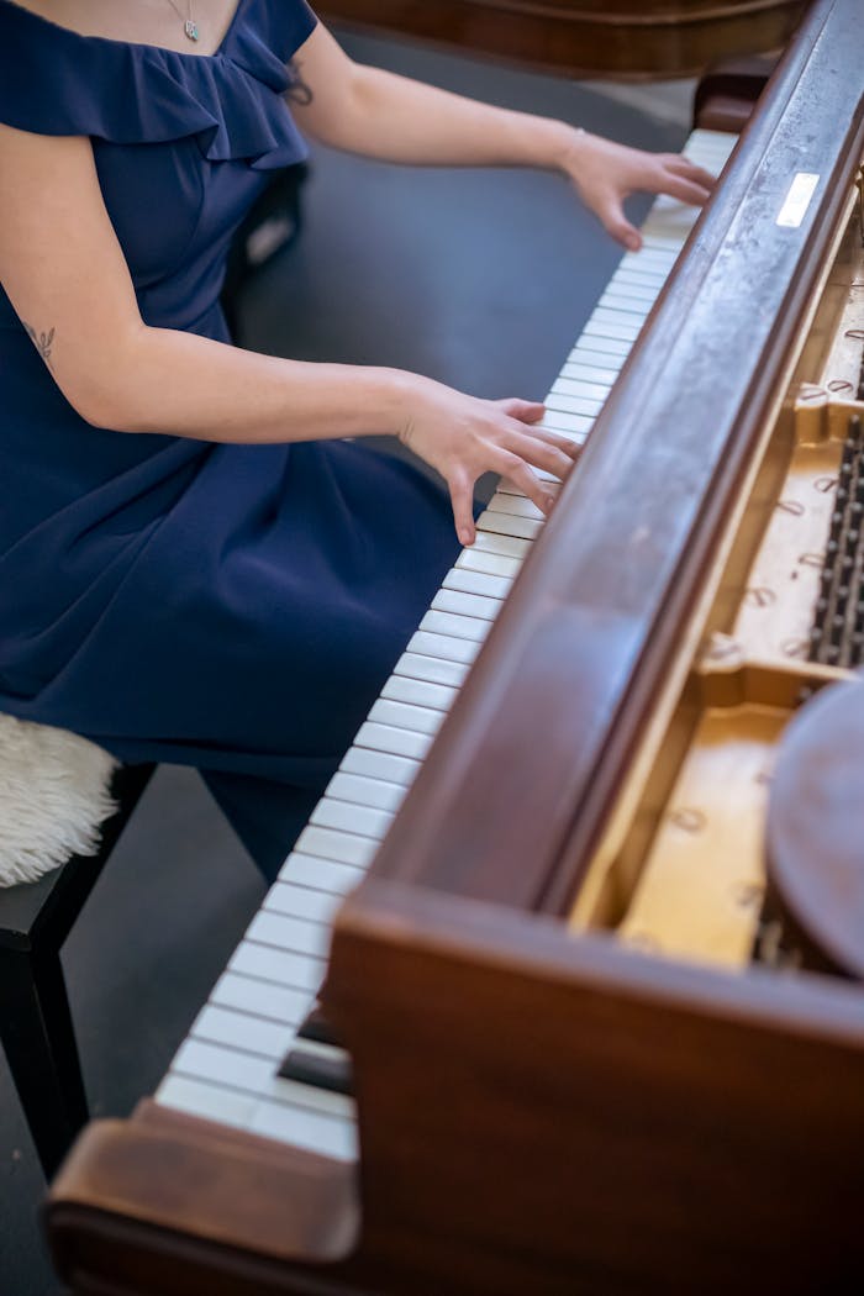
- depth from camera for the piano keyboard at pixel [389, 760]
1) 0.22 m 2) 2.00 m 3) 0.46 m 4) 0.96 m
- 2)
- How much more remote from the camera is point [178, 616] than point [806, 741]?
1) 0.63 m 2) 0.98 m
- 1)
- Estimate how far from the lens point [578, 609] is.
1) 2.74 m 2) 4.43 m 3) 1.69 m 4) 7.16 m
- 3)
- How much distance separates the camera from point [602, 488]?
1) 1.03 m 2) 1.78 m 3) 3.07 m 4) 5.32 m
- 2)
